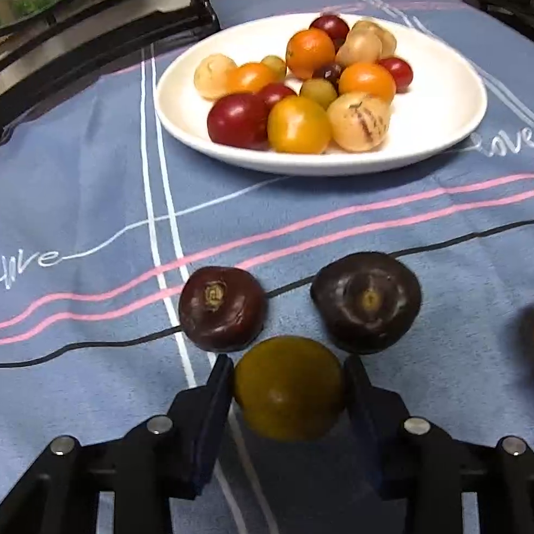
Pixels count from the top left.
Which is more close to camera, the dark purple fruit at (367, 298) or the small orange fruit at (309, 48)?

the dark purple fruit

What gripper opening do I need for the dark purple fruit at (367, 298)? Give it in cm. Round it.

5 cm

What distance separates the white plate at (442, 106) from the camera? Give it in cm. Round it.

21 cm

